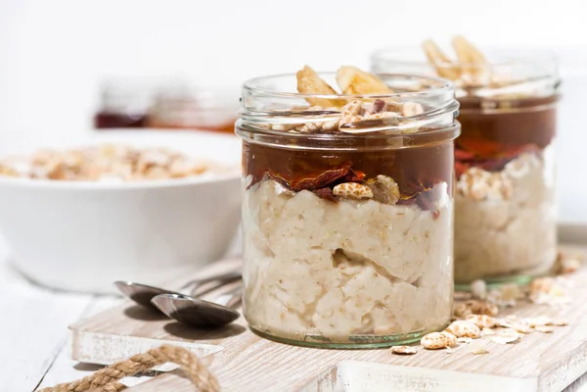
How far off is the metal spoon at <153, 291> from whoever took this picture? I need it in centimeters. 60.3 cm
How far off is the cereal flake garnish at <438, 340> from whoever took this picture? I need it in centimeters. 55.9 cm
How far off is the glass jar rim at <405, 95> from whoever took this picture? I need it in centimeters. 55.4 cm
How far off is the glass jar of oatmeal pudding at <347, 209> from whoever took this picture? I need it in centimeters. 54.8 cm
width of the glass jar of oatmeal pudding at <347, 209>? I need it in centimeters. 7.8 cm
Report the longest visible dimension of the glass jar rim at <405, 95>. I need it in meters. 0.083 m
